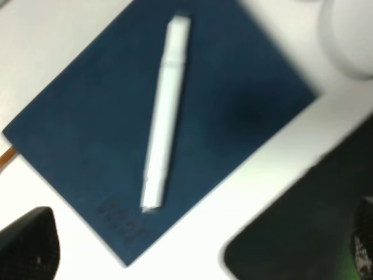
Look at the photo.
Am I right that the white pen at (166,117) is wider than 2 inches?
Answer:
No
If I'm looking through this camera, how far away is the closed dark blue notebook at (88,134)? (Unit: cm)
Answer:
~30.8 centimetres
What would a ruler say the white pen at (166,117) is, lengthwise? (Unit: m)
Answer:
~0.172 metres
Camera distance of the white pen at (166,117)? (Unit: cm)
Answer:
~29.6 centimetres
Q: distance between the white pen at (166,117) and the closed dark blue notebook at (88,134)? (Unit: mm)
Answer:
~71 millimetres
